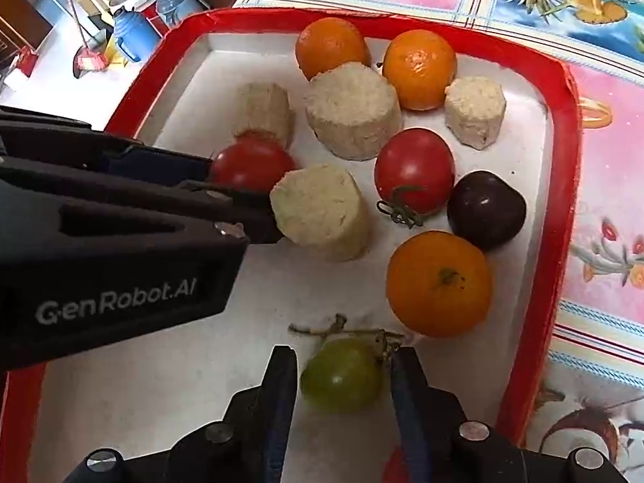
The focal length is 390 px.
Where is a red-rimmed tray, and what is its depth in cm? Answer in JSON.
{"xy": [216, 52], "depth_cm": 20.6}
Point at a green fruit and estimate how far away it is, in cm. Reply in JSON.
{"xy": [340, 377], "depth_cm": 10.7}
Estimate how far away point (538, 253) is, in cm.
13.2
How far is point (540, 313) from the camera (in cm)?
11.3
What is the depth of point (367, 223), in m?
0.143
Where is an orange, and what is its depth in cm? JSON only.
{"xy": [436, 276], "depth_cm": 11.5}
